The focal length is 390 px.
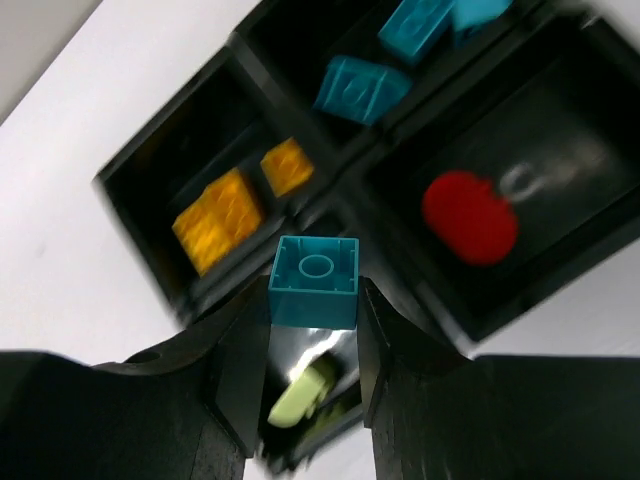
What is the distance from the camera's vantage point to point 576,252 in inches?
7.74

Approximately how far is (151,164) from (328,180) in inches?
5.87

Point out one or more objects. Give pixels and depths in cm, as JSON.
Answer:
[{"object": "black four-compartment container tray", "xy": [151, 175], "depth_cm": 30.1}, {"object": "teal lego", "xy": [317, 279], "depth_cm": 13.7}, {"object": "yellow-green brick", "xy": [301, 395], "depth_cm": 27.3}]

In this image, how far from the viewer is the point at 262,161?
29.7 centimetres

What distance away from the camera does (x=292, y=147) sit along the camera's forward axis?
0.23 m

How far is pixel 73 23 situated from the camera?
39.0 centimetres

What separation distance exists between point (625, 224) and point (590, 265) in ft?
0.08

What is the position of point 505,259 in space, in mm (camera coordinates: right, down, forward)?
(120, 15, 266)

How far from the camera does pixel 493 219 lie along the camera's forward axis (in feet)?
0.77

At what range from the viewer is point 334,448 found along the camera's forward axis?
30.3cm

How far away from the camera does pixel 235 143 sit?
326 millimetres

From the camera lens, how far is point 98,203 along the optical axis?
378 mm

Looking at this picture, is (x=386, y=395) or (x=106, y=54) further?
(x=106, y=54)

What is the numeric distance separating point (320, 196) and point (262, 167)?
95 mm

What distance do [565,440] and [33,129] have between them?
0.52m

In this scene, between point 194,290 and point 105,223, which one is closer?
point 194,290

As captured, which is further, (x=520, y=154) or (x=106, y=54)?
(x=106, y=54)

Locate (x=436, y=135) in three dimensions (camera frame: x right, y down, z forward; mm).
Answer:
(67, -63, 244)
